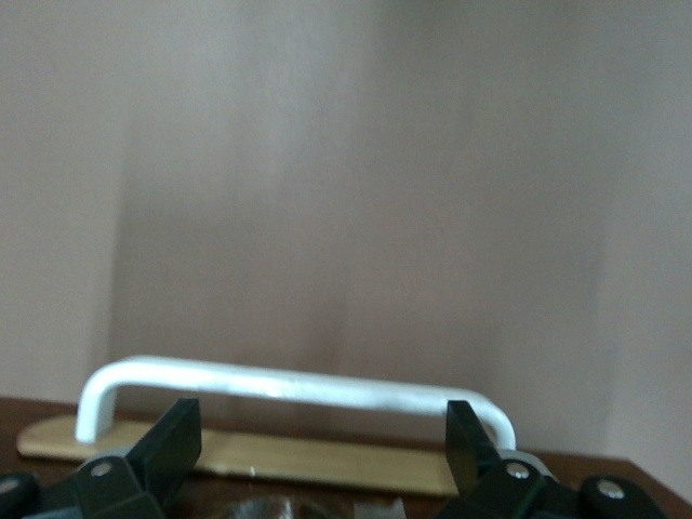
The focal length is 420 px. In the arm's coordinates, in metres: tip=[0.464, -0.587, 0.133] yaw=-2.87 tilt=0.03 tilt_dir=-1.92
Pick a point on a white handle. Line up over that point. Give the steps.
White handle: at (157, 372)
Spot straight below the gripper: (331, 337)
Offset right in the image: about -0.065 m
Offset up in the image: about 0.021 m (measured in the arm's xy plane; from this camera angle, the point appears below the landing spot)
Image right, in the arm's axes = (cos(yaw), sin(yaw)) = (cos(-2.87), sin(-2.87)) = (-0.963, -0.268)
Image up, in the arm's axes = (-sin(yaw), cos(yaw)) = (0.268, -0.963)
Move = offset right * image right + offset up * image up = -0.065 * (-0.963, -0.268) + 0.021 * (0.268, -0.963) = (0.068, -0.003) m
Goal = tip + move = (0.464, -0.587) + (0.068, -0.003) = (0.532, -0.590) m
Length of the move = sqrt(0.068^2 + (-0.003)^2) = 0.068 m
Lined up to begin with (within 0.02 m)? 0.068 >= 0.02, so no
